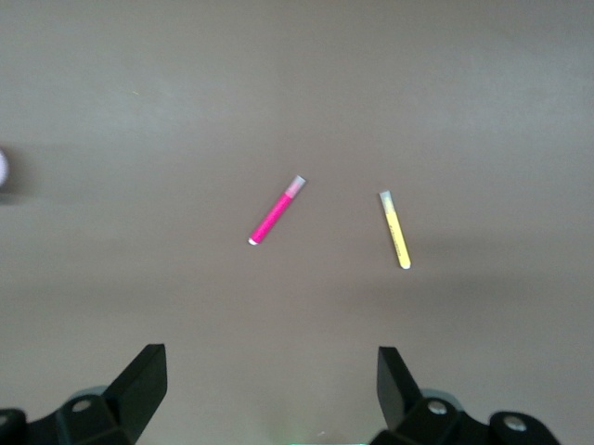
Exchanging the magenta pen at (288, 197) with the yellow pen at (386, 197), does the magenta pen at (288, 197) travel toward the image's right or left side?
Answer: right
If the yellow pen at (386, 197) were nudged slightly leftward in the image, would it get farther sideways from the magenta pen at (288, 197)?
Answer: no
